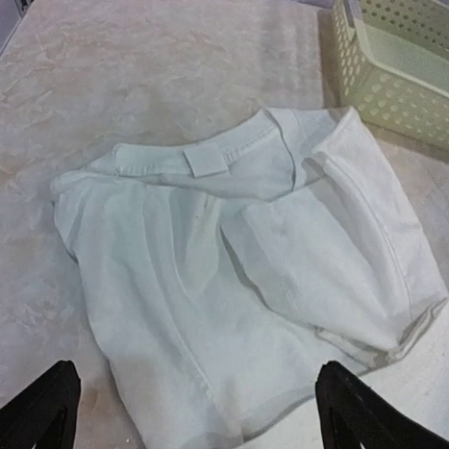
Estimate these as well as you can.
how far left or right do the fingers have to go to be in line with the white garment near (253, 255)
A. left 4.0 centimeters
B. right 4.0 centimeters
B
Tell me the along-axis distance from the gripper's tips to the white garment near (253, 255).
A. 6.2 centimeters
B. 13.5 centimeters
B
